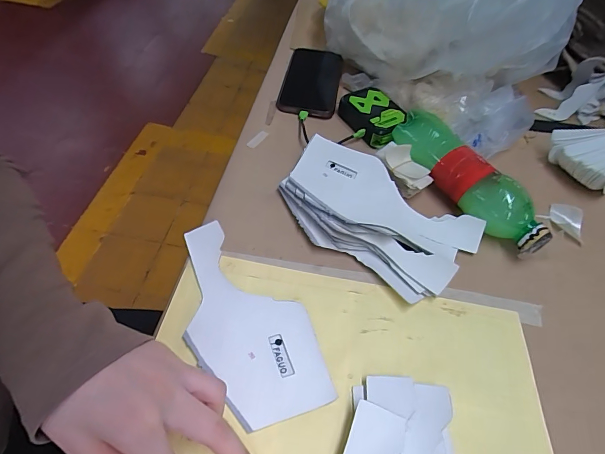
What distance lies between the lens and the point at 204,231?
1.180 ft

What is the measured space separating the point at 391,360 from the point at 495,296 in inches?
5.08

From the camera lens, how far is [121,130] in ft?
4.893

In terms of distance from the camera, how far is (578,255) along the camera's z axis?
39.0cm

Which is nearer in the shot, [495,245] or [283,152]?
[495,245]

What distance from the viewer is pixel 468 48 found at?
16.80 inches

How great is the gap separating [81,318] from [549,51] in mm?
573

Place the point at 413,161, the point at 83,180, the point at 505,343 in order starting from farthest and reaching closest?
the point at 83,180 > the point at 413,161 > the point at 505,343

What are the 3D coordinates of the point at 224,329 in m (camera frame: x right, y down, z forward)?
(-0.065, 0.086, 0.303)

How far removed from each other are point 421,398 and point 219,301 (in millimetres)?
180

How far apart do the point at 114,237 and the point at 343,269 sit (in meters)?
1.086

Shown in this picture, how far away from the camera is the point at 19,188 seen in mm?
320

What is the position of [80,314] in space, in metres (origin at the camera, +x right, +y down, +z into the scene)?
(-0.146, 0.058, 0.238)

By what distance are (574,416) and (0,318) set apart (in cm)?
41.6

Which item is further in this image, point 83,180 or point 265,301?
point 83,180

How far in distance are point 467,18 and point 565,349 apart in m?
0.337

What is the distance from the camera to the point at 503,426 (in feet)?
0.918

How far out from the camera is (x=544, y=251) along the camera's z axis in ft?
1.257

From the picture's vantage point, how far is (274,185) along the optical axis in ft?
1.349

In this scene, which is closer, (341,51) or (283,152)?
(283,152)

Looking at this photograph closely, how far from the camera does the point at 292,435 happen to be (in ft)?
0.860

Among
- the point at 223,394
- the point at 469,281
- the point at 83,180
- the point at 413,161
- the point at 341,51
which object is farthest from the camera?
the point at 83,180

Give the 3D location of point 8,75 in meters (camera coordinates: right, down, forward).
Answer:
(-1.300, -0.668, 1.594)
